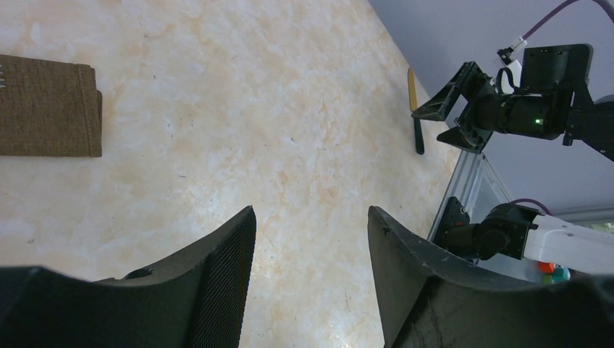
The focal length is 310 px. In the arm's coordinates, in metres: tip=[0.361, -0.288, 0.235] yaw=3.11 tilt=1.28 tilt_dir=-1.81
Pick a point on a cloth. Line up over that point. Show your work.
Cloth: pixel (50, 96)
Going straight down, the gripper lands at: (188, 252)
Gap right in the picture ~ -0.136 m
Gap up in the picture ~ 0.115 m
Picture right, in the arm's axes = (cos(yaw), sin(yaw)) = (cos(3.11), sin(3.11)) = (-1.000, 0.032)
Picture up, in the arm's axes = (-sin(yaw), cos(yaw)) = (-0.032, -1.000)
Move = gap right * picture right + gap up * picture up = -0.136 * (-1.000, 0.032) + 0.115 * (-0.032, -1.000) = (0.132, -0.119) m
Target = tip + move = (0.361, -0.288) + (0.132, -0.119) = (0.493, -0.407) m
Length of the move = sqrt(0.132**2 + (-0.119)**2) = 0.178 m
Lined up before moving (within 0.02 m)? 0.178 >= 0.02, so no
